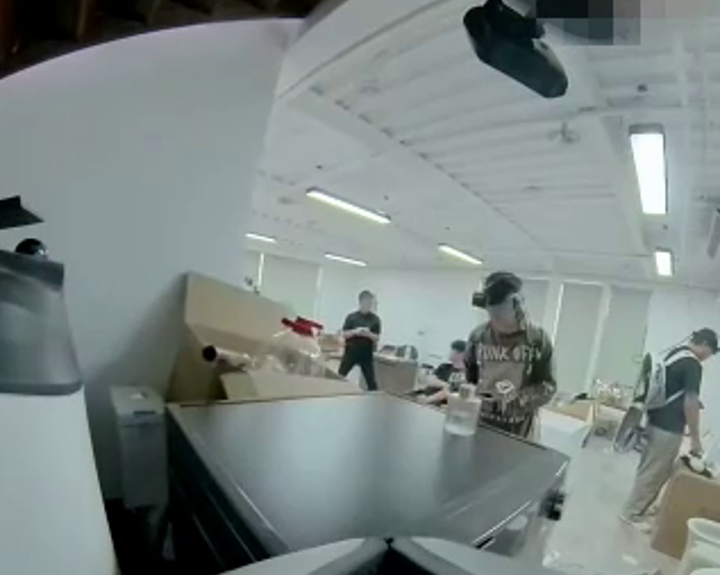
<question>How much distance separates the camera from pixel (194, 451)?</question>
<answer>The depth is 40.3 cm.</answer>
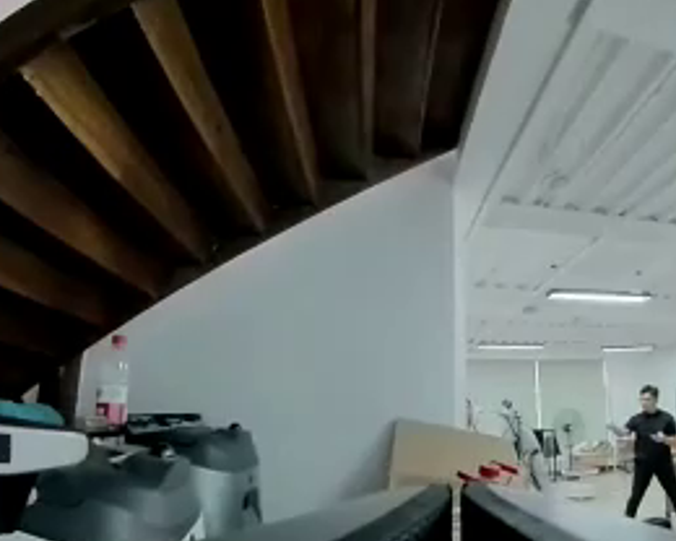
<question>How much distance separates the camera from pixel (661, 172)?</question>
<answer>The depth is 189.7 cm.</answer>
